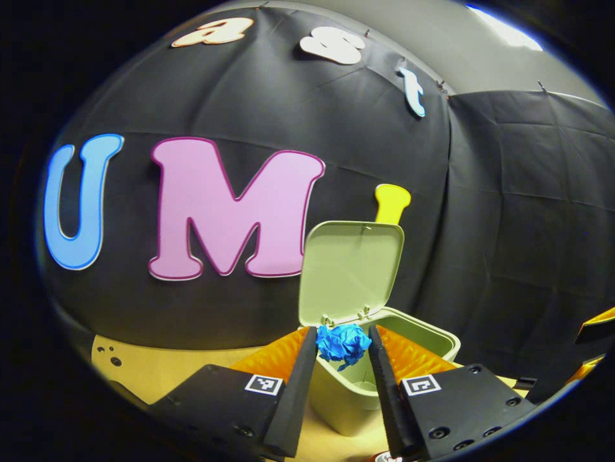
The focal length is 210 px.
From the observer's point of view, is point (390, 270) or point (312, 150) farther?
point (312, 150)

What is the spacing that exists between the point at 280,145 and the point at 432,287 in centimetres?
84.4

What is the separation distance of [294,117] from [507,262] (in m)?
0.916

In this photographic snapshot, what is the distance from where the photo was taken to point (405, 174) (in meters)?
0.588

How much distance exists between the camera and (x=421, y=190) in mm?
638

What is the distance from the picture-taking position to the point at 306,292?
0.278 m

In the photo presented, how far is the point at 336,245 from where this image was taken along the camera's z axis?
0.932 feet

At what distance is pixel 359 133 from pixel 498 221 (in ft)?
2.245

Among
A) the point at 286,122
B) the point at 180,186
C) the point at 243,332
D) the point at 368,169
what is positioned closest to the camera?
the point at 180,186

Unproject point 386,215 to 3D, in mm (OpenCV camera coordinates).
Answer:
(232, -54, 573)

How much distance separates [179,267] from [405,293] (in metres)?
0.760

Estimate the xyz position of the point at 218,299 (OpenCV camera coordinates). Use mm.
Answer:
(-198, 163, 395)

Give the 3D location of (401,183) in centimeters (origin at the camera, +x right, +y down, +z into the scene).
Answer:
(29.0, -17.5, 58.2)

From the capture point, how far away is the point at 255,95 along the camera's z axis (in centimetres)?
34.0

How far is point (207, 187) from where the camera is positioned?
0.338 metres

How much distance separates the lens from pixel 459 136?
2.331 feet

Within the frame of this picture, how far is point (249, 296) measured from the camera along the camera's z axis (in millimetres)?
426

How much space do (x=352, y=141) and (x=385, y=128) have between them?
6.25 inches

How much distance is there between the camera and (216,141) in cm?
32.8

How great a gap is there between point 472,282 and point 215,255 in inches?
35.35

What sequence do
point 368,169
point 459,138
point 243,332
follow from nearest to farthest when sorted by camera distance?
point 243,332 < point 368,169 < point 459,138

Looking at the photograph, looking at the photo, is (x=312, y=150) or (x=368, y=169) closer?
(x=312, y=150)

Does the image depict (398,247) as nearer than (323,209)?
Yes
